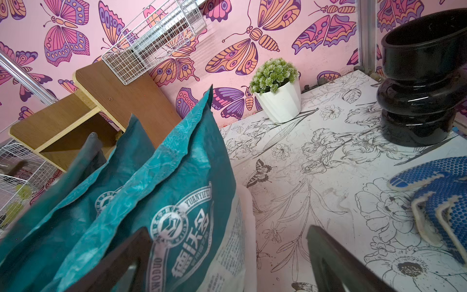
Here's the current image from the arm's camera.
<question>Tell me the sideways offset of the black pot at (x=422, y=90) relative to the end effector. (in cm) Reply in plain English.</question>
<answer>My estimate is 29.6 cm to the right.</answer>
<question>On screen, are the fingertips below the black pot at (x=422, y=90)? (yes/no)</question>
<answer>Yes.</answer>
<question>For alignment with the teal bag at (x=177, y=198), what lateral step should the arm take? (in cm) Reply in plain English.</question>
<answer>Roughly 4.0 cm to the left.</answer>
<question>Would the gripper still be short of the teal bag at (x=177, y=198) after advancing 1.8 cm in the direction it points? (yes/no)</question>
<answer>Yes.</answer>
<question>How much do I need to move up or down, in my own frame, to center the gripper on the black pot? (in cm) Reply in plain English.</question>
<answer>About 4.3 cm up.</answer>
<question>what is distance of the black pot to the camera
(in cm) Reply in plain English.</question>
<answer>25.2 cm, roughly.</answer>
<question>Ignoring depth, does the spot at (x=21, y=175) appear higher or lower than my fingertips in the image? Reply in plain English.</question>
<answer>The spot at (x=21, y=175) is higher in the image.</answer>
